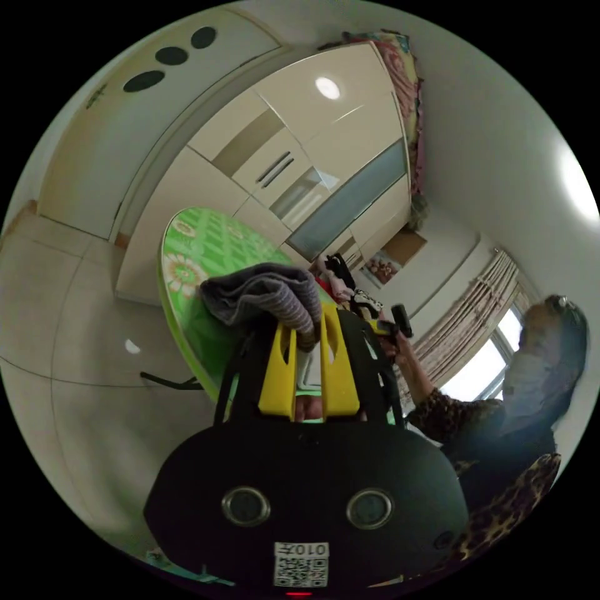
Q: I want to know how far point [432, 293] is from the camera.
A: about 2.2 m
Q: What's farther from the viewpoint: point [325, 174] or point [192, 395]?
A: point [325, 174]
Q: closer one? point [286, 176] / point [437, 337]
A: point [286, 176]
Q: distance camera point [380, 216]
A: about 1.8 m
